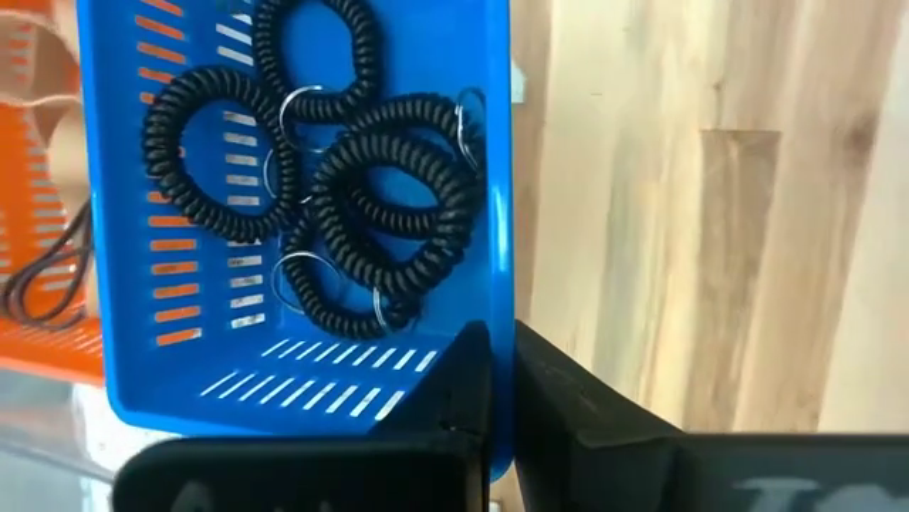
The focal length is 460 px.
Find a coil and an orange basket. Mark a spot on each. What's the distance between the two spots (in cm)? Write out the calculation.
Coil: pixel (206, 84), depth ≈ 14.2 cm
Orange basket: pixel (39, 353), depth ≈ 17.8 cm
Difference in the image plane ≈ 12.5 cm
Depth difference = 17.8 - 14.2 = 3.6 cm
Total distance = sqrt(difference in the image plane^2 + depth difference^2) = sqrt(12.5^2 + 3.6^2) = 13.0 cm
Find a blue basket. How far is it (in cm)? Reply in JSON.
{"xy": [225, 369], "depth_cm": 14.7}
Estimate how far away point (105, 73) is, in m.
0.126
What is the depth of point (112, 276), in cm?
12.8
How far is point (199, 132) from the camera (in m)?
0.148
